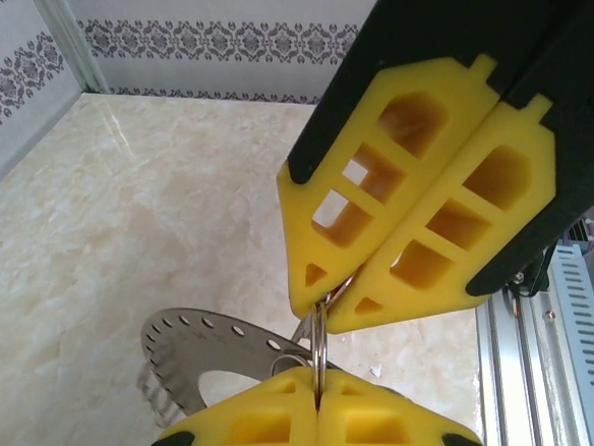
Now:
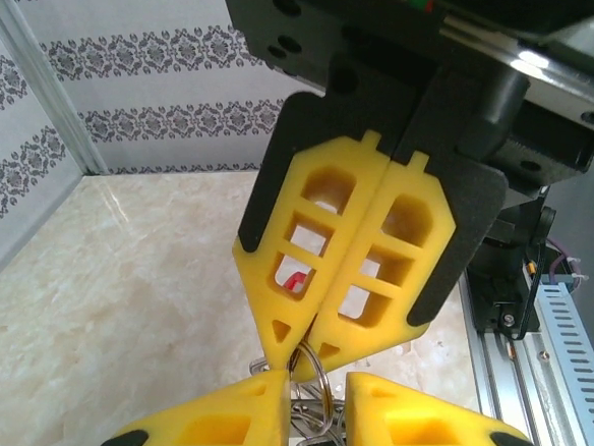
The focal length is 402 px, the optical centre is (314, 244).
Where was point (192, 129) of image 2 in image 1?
[201, 51]
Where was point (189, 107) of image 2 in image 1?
[199, 24]
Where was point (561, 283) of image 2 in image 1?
[576, 245]
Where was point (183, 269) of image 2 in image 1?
[186, 198]
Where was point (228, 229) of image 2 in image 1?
[234, 161]
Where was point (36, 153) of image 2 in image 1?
[31, 61]
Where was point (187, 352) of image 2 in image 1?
[187, 283]
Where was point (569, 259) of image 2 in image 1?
[587, 221]
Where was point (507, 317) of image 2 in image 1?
[517, 274]
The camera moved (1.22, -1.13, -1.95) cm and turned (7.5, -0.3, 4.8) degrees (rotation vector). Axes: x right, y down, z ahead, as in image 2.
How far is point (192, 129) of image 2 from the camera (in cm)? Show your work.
Match in image 1: (201, 51)
Lens distortion: small
Without the rotation = (201, 51) rotated by (-7.5, 0.3, -4.8) degrees = (196, 122)
Shift in y = 122 - 129 = -7 px, too small to triangulate
Depth ~ 80.3 cm
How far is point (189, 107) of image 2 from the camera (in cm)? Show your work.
Match in image 1: (199, 24)
Lens distortion: small
Without the rotation = (199, 24) rotated by (-7.5, 0.3, -4.8) degrees = (193, 98)
Shift in y = 98 - 107 = -9 px, too small to triangulate
Depth ~ 77.0 cm
